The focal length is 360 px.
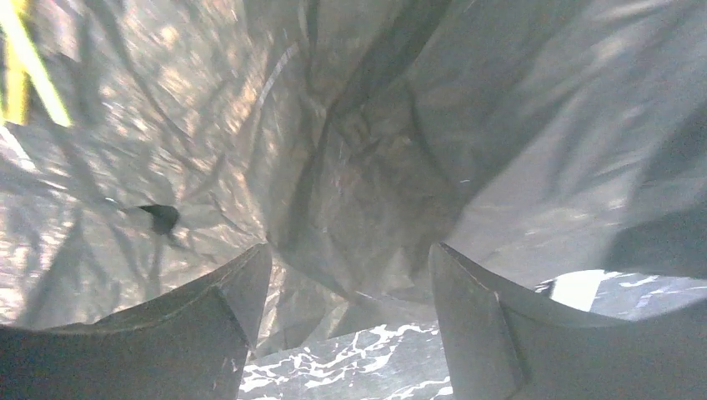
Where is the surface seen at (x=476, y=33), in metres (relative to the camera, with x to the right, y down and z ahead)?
(0.068, -0.094, 0.199)

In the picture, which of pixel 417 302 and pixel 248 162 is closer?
pixel 248 162

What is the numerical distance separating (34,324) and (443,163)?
0.312 metres

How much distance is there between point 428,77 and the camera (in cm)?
20.8

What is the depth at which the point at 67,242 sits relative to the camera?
0.760ft

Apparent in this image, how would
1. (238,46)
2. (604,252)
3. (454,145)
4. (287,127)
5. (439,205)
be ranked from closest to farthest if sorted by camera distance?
(238,46)
(287,127)
(454,145)
(439,205)
(604,252)

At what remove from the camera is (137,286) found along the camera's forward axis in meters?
0.253

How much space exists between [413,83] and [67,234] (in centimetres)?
23.6

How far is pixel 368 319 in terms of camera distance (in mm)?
293

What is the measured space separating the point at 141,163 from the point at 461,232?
8.39 inches

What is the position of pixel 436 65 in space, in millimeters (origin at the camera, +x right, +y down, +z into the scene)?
(47, -79, 205)

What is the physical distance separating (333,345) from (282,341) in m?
0.043

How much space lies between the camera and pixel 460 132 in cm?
22.6

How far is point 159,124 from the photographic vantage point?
200mm

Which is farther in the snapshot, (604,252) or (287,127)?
(604,252)

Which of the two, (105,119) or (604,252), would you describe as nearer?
(105,119)

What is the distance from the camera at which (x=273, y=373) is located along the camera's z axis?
31.2 centimetres

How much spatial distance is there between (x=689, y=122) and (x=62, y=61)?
0.378 meters

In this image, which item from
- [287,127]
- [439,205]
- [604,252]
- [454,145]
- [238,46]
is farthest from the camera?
[604,252]

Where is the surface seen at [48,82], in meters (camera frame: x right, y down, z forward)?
(-0.158, -0.062, 0.185)

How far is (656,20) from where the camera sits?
20.7 centimetres

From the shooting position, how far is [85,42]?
7.03 inches
